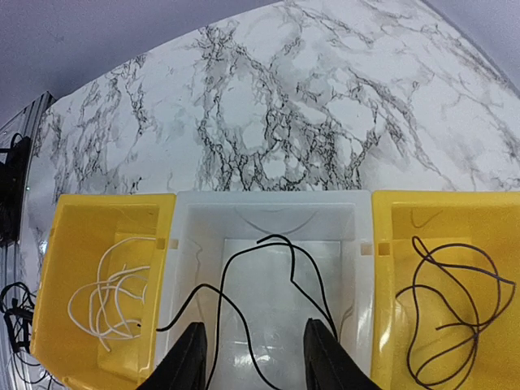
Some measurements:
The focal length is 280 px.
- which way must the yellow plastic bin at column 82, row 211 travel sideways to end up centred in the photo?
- right
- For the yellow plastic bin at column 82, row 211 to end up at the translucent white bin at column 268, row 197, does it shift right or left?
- right
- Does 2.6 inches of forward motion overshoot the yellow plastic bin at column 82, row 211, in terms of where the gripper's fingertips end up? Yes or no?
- no
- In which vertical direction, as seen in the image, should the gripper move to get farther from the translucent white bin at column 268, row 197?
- down
